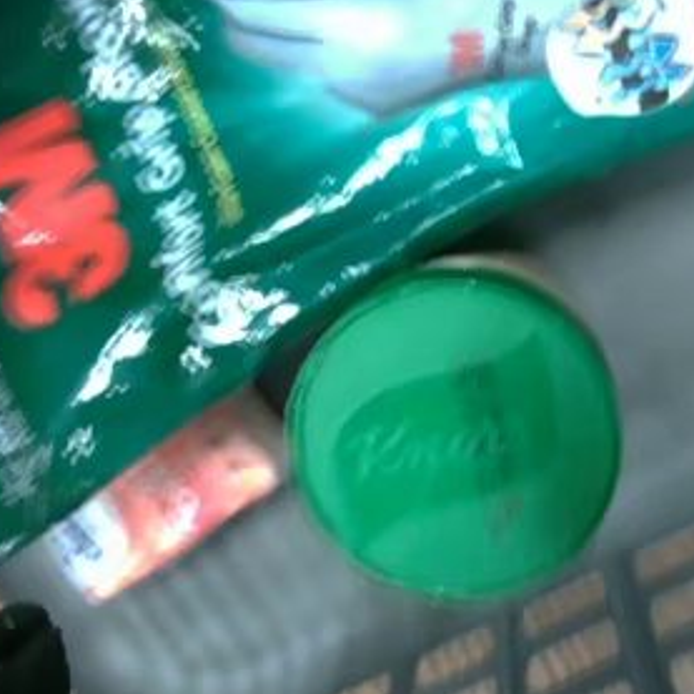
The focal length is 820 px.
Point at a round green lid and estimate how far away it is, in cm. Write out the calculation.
Location: (452, 407)
Opposite edges: (289, 432), (620, 432)
Span in the image = 620 - 289 = 331 px
Actual span ~ 6.5 cm
Depth = focal length * actual span / span in the image = 820 * 6.5 / 331 = 16.1 cm
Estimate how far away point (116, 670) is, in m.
0.276
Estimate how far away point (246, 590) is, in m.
0.268
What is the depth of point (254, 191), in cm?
18.6
